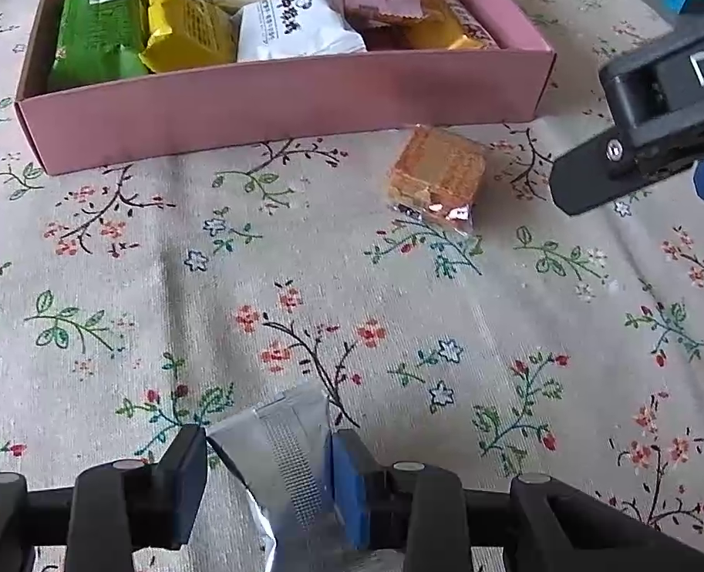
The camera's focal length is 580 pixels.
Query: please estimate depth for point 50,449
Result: Point 50,449 sits about 165 mm away.
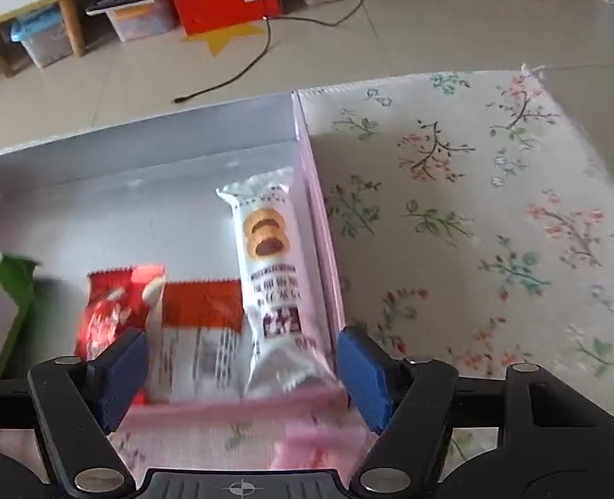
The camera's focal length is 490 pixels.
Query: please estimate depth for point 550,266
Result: Point 550,266 sits about 262 mm away.
